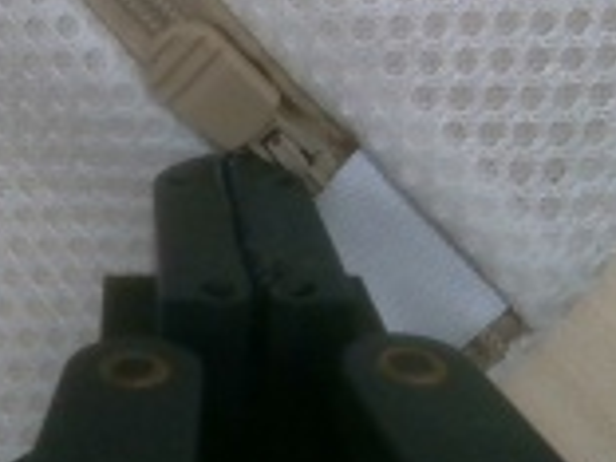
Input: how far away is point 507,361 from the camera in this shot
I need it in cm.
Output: Roughly 10.5 cm
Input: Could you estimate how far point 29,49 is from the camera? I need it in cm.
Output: Roughly 10.3 cm
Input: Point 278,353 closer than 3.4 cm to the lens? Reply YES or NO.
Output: NO
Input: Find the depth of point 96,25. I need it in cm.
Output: Roughly 10.3 cm
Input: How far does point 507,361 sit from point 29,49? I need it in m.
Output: Roughly 0.068 m
